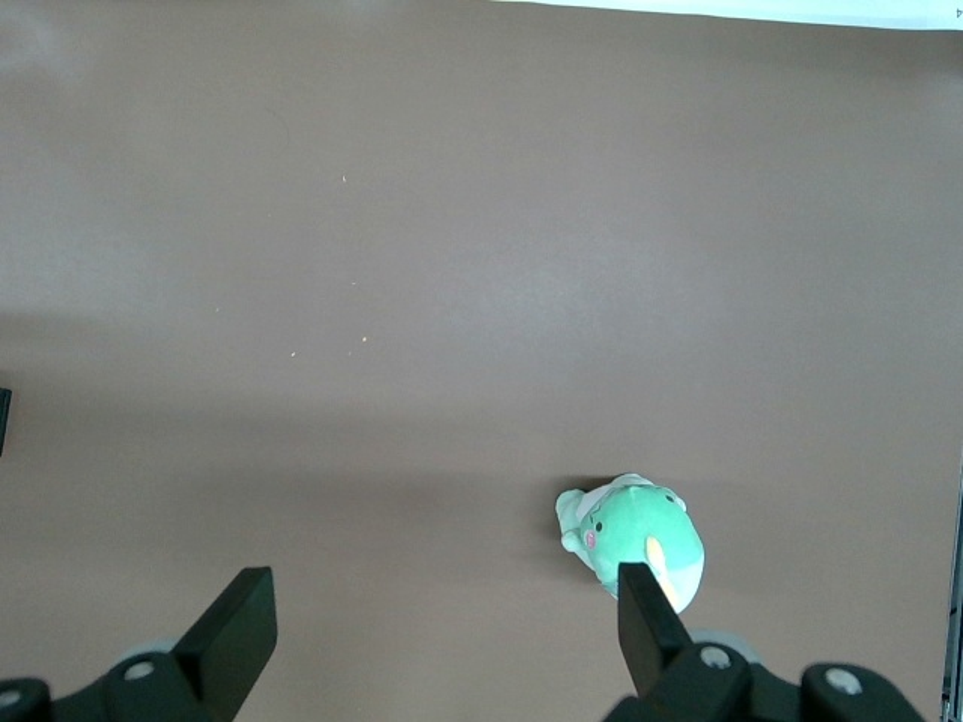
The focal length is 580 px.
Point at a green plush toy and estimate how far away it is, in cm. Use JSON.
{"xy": [634, 519], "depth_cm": 49.8}
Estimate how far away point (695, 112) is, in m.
0.65
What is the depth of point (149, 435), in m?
0.65
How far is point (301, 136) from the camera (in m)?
0.64
